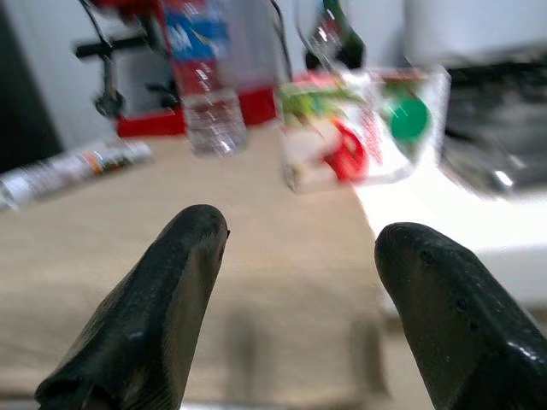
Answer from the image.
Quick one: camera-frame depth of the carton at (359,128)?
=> 22.3 centimetres
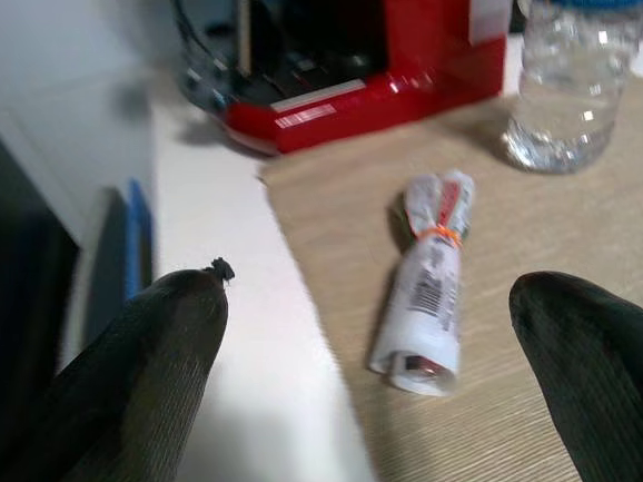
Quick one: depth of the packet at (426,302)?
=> 19.1 centimetres
